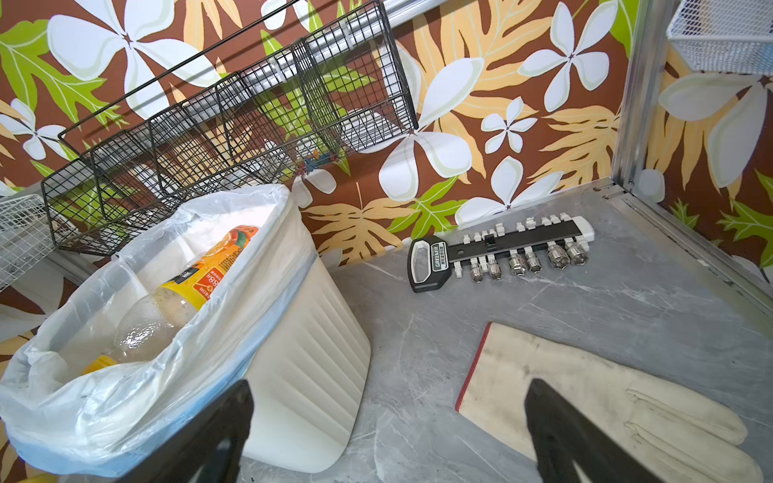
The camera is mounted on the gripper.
**Question:** What distance along the pointing axis separates the jaws from the glove at (544, 355)? Reply in plain English.
**Answer:** The glove at (544, 355) is 0.184m ahead.

**Question:** Would lining up on the glove at (544, 355) mean heading right? Write 1 for yes and 0 for no.
**Answer:** 1

